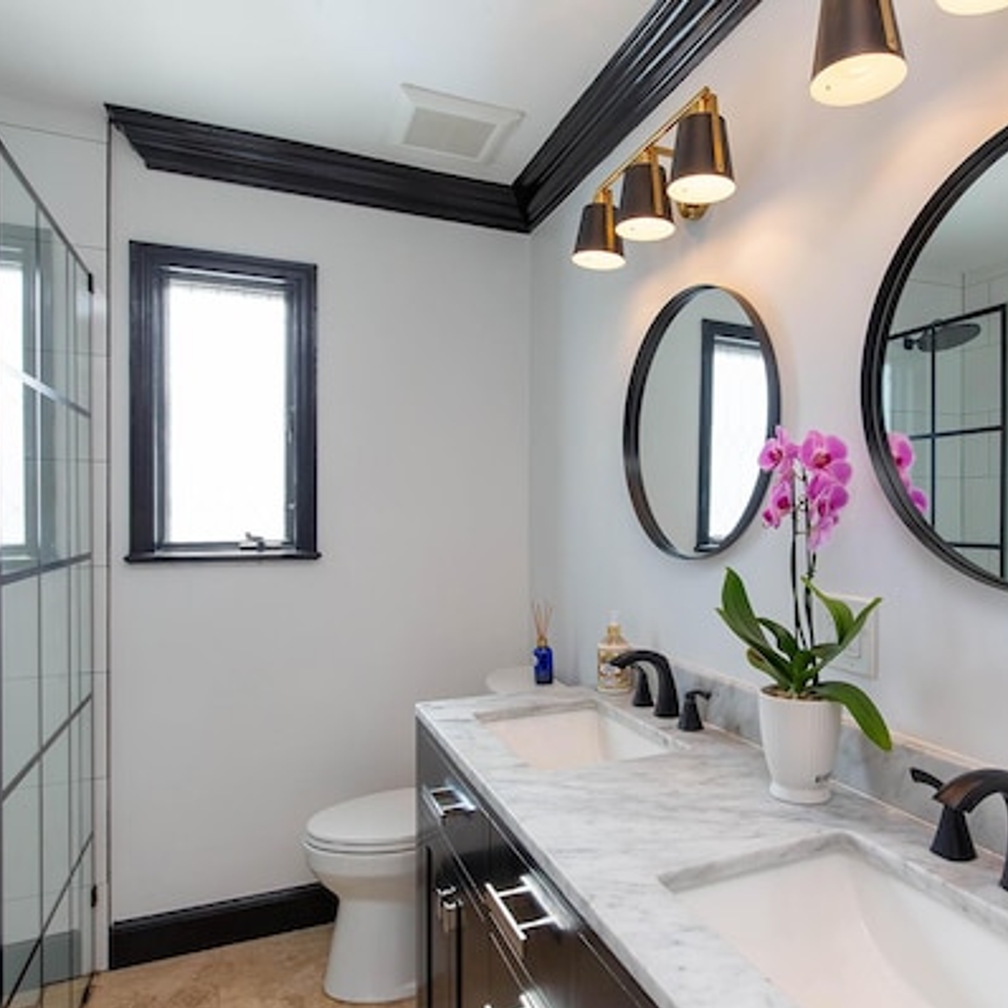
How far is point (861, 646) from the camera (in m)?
1.262
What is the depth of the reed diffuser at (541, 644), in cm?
235.0
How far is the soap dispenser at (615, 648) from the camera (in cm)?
192.1
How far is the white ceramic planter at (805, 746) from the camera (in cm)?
116.8
